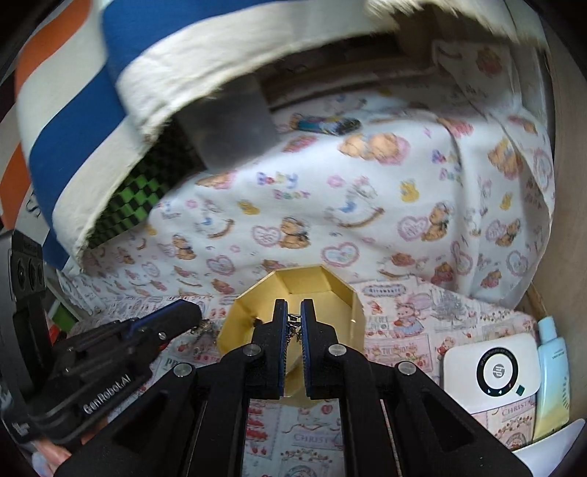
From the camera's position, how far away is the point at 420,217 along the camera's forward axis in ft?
0.53

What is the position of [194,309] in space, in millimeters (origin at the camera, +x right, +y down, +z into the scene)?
(-73, 45, 149)

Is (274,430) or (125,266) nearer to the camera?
(274,430)

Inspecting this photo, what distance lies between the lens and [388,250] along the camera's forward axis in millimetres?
190

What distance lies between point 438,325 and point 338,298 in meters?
0.10

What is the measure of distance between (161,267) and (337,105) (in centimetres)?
29.8

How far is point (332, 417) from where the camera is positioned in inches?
4.99

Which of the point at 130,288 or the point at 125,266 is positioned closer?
the point at 125,266

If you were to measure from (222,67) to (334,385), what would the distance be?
160 millimetres

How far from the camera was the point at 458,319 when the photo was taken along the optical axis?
154 mm

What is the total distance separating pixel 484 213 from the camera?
0.465 feet

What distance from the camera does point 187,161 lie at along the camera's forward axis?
0.27 meters

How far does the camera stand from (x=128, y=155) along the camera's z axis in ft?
0.51

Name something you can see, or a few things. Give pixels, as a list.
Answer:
- circular display (492, 371)

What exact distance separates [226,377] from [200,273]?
219 mm

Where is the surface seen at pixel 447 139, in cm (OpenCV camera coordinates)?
(10.6, -7.5, 11.6)

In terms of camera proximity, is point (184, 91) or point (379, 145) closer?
point (184, 91)

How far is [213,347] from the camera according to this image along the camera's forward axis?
219mm
